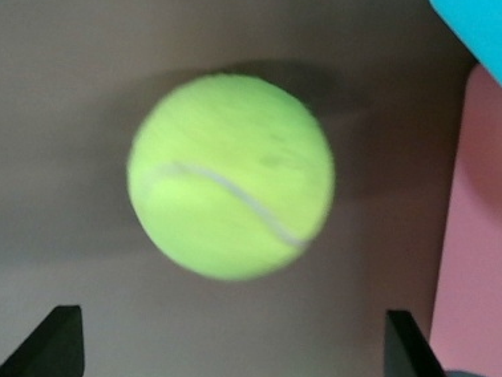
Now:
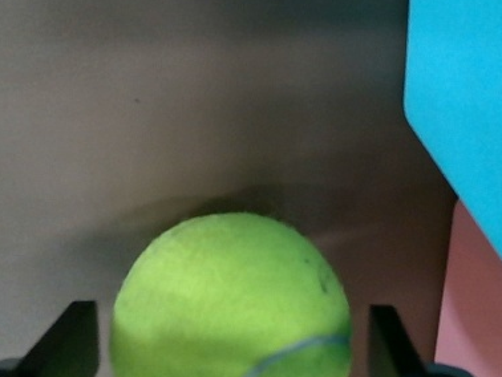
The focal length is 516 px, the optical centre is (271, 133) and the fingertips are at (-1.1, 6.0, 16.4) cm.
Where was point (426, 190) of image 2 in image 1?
[440, 63]
